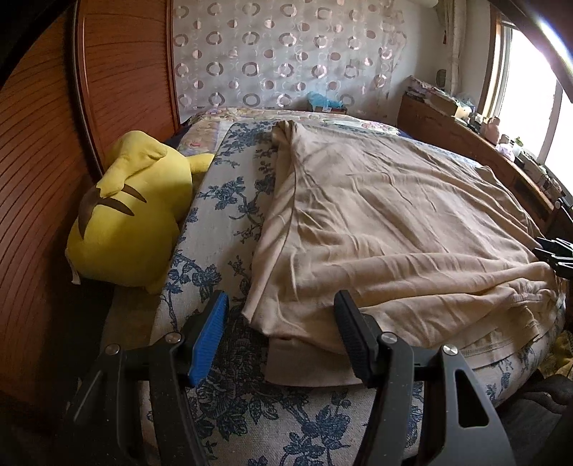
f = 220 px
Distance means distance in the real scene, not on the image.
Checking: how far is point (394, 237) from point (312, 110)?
approx. 192.0 centimetres
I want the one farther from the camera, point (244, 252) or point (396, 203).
point (396, 203)
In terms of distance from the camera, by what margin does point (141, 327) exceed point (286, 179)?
approx. 11.8 centimetres
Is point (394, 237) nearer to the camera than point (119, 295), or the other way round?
point (394, 237)
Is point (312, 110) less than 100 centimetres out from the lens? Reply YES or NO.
NO
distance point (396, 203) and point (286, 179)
approx. 10.7 centimetres
